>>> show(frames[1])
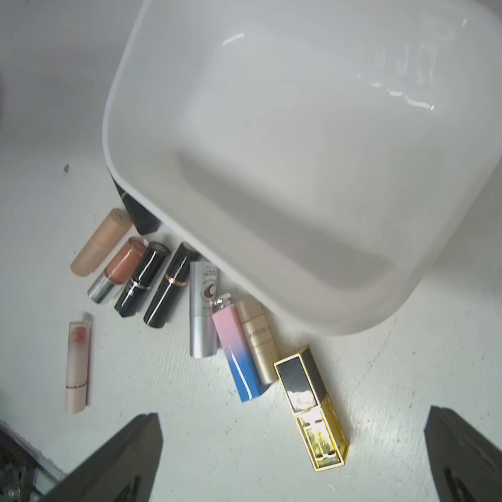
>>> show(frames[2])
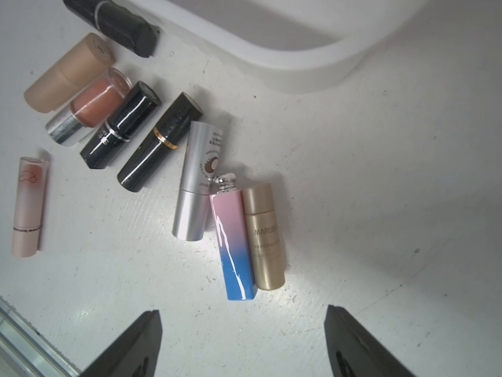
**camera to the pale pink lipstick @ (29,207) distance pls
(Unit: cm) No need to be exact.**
20cm

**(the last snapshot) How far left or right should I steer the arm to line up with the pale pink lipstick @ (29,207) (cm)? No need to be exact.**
left 19cm

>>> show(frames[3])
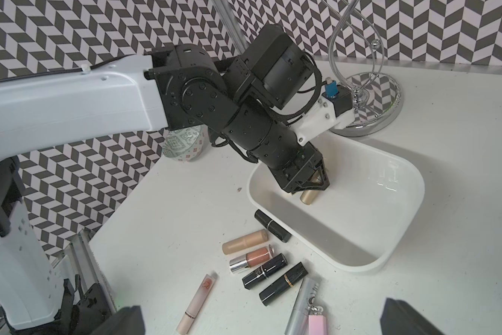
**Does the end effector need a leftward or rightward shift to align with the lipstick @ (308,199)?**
right

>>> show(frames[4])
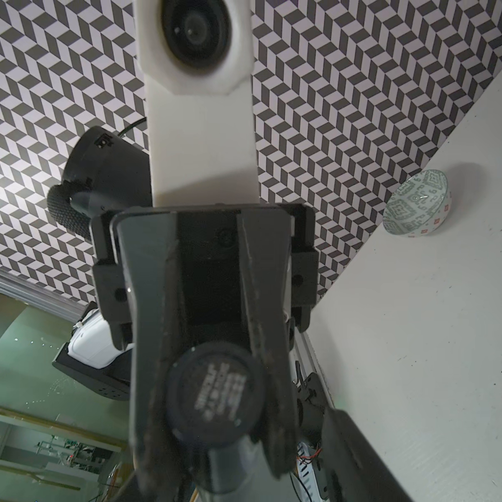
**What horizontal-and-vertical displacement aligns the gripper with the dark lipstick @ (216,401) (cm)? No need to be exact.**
left 1cm; up 4cm

